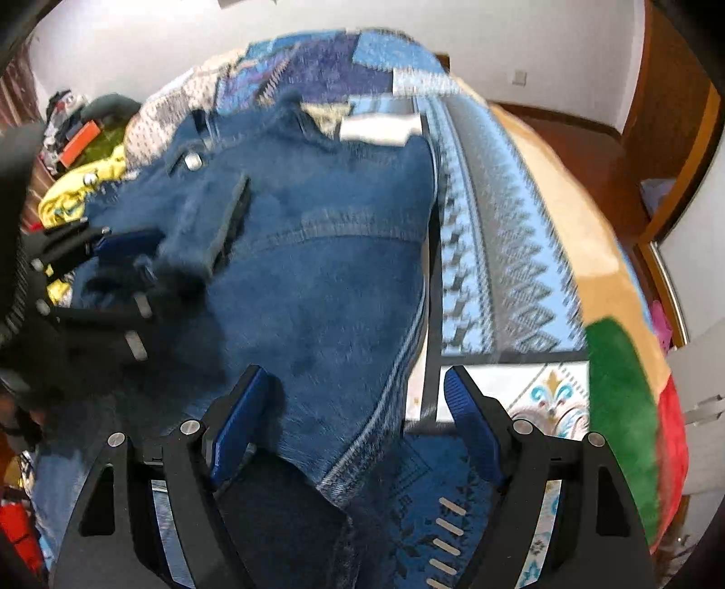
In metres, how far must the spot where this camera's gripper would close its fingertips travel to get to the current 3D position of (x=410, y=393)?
0.03

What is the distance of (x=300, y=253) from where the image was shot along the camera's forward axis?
0.14 metres

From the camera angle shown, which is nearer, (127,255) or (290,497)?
(290,497)

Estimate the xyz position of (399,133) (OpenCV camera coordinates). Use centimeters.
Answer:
(4.6, -16.4, 23.7)

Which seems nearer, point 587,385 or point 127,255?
point 587,385

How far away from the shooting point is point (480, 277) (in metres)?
0.15

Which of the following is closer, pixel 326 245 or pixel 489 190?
pixel 326 245

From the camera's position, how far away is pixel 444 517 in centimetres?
9.0

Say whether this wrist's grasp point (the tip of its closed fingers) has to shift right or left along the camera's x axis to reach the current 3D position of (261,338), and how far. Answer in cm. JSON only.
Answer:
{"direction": "left", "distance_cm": 4.3}

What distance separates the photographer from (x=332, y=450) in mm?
98

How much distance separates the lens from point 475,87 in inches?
41.98

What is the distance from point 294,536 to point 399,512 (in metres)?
0.05

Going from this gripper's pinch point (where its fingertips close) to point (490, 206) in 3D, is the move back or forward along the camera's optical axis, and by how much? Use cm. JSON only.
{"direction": "forward", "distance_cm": 3.8}

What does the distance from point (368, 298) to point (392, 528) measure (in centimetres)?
10.6

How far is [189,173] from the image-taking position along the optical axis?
236 millimetres

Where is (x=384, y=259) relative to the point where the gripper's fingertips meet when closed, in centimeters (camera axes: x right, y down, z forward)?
(1.4, -5.6, 0.2)

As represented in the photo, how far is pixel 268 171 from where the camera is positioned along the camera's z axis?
22.2 cm

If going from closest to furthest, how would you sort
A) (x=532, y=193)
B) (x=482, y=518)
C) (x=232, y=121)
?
(x=482, y=518), (x=532, y=193), (x=232, y=121)

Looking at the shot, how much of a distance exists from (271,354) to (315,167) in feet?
0.55

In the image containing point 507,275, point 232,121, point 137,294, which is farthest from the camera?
point 232,121

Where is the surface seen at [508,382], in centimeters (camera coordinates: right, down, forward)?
(7.4, 3.9, 11.6)

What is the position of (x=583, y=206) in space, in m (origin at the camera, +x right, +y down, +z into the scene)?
(0.192, -0.079, 0.165)

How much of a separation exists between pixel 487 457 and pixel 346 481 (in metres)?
0.05

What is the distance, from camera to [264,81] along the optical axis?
36.5 cm

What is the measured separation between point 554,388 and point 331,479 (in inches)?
4.32

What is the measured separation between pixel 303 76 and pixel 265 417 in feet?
1.70

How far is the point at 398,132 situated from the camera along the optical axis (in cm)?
23.9
